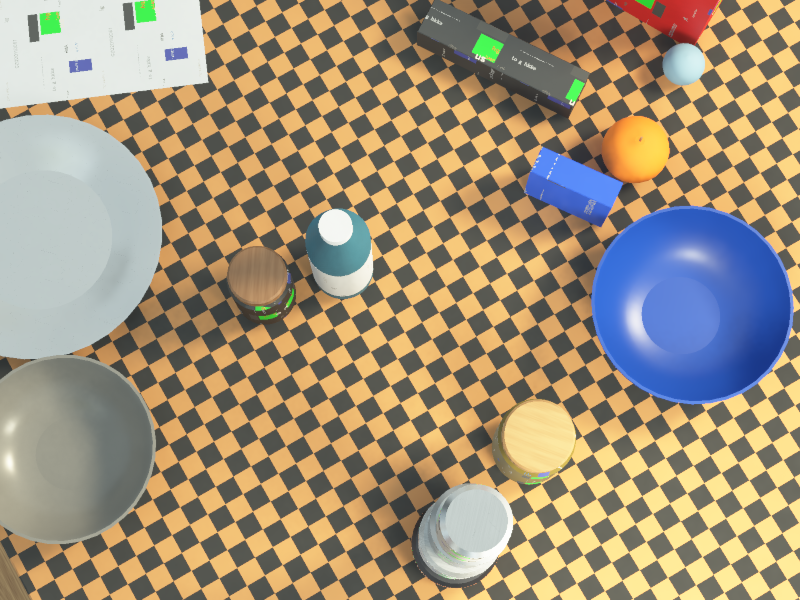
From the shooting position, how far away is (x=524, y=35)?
62.44 inches

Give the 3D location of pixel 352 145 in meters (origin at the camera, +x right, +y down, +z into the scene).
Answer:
(-0.049, -0.159, 1.563)

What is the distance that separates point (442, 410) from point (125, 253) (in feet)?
1.17

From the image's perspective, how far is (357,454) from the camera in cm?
150.3

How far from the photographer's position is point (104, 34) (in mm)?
1586

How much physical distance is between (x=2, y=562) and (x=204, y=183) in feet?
2.86

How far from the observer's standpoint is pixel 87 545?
4.874 ft

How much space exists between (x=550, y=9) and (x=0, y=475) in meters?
0.73

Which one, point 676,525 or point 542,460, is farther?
point 676,525

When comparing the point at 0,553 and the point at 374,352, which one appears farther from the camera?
the point at 0,553

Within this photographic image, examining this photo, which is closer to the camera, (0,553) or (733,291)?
(733,291)

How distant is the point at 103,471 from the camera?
149.5 cm

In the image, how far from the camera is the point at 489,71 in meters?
1.55

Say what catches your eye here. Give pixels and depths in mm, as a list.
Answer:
- bottle (340, 253): 1383 mm
- box (502, 58): 1539 mm

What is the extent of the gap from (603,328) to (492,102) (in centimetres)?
26.7

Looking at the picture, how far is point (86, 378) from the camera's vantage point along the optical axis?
149.3cm

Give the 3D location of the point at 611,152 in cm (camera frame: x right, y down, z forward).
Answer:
(21.0, -14.6, 151.0)

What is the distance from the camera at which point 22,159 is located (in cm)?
155.2
